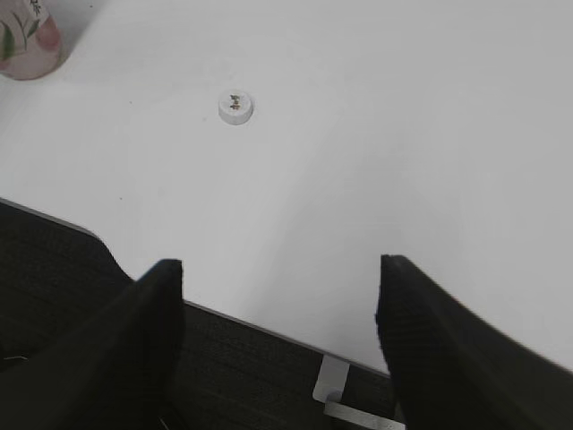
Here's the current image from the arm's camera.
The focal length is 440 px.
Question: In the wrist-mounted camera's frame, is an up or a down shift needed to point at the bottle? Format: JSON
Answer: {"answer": "up"}

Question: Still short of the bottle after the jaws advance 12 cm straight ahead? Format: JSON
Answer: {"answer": true}

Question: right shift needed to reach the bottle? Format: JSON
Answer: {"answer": false}

